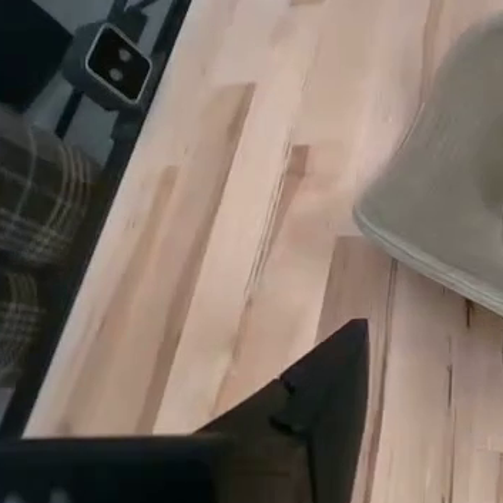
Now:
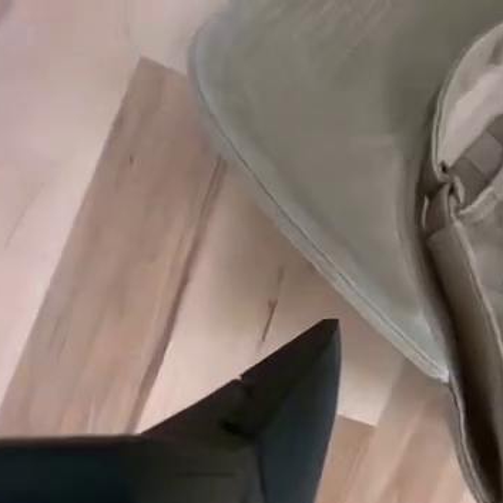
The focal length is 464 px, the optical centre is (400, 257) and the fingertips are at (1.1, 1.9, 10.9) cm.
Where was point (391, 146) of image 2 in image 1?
[492, 215]
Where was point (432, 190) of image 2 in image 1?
out of view
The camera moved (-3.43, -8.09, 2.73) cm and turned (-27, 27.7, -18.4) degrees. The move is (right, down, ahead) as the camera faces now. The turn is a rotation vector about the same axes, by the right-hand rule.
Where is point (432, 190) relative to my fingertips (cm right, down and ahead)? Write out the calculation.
Same point in image 1: out of view, so can't triangulate
Depth: about 16.2 cm
Right of the camera = (x - centre x) * depth / focal length = (432 - 400) * 16.2 / 464 = 1.1 cm
Down from the camera = (y - centre y) * depth / focal length = (190 - 257) * 16.2 / 464 = -2.3 cm
From the fingertips = (right, down, depth) - fingertips = (1.1, -2.3, 16.2) - (1.1, 1.9, 10.9) = (0.0, -4.2, 5.3) cm
Would the fingertips close on that exact spot? no
